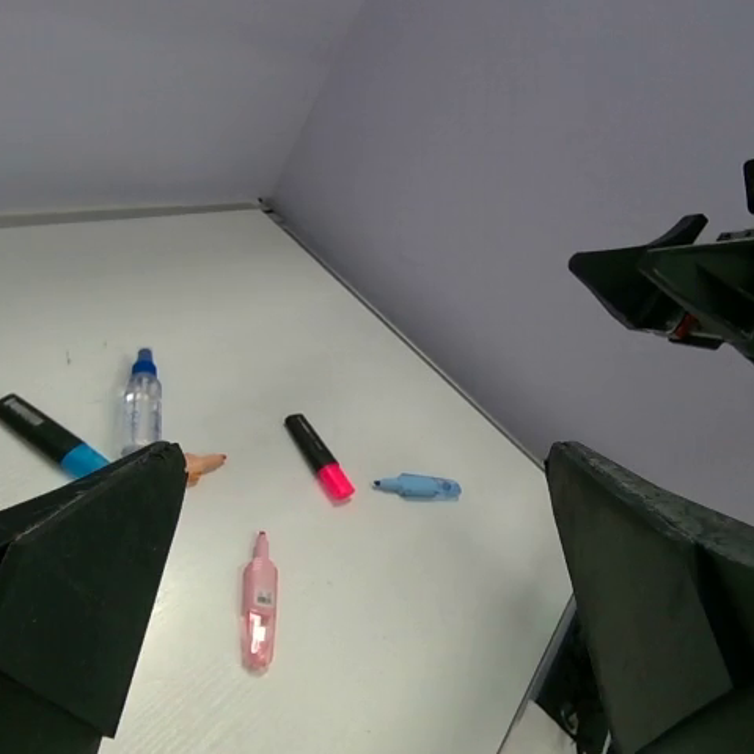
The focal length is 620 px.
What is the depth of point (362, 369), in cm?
79.3
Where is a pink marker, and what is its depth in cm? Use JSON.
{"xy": [259, 574], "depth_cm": 49.1}
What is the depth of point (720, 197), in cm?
69.6
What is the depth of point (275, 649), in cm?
46.6
